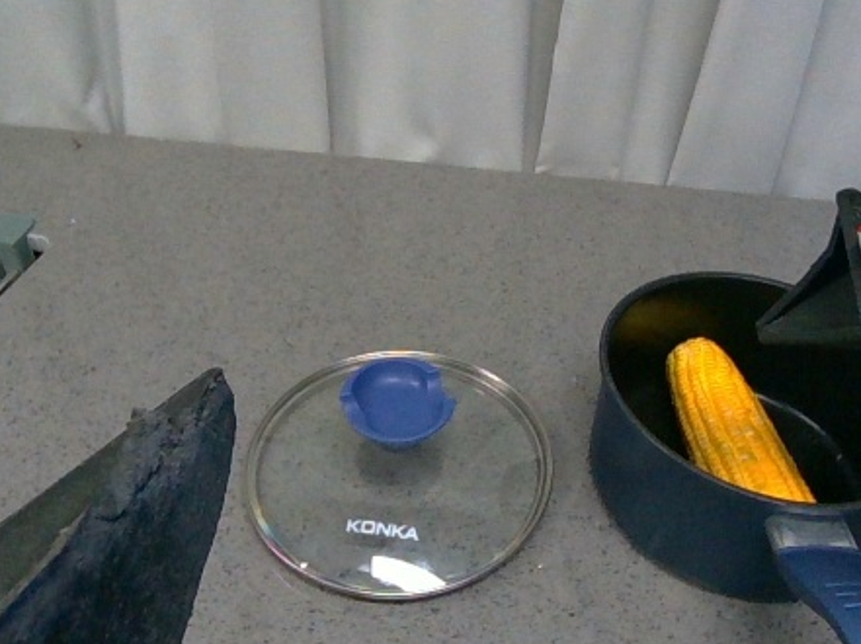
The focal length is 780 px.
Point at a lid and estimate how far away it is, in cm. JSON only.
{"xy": [397, 473], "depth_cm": 43.3}
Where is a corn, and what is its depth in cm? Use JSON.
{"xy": [727, 428], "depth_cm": 40.1}
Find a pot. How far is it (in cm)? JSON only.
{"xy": [737, 541], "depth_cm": 35.1}
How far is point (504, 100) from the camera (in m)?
0.703
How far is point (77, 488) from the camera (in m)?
0.074
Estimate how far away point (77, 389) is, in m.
0.475
